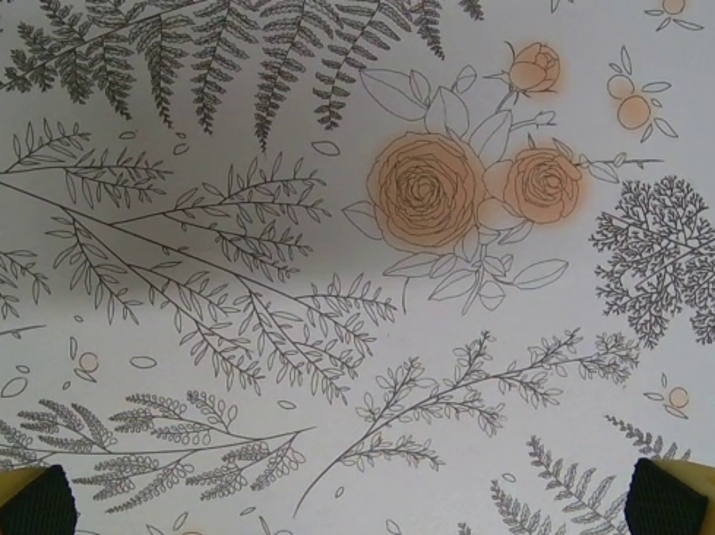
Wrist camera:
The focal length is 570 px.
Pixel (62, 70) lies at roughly 6.9 inches from the camera.
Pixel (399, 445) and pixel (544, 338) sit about 2.4 inches from each other.
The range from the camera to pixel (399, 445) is 7.4 inches.
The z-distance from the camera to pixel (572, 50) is 7.9 inches.
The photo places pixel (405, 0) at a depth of 7.6 inches.
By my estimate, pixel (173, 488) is 7.0 inches from the camera.
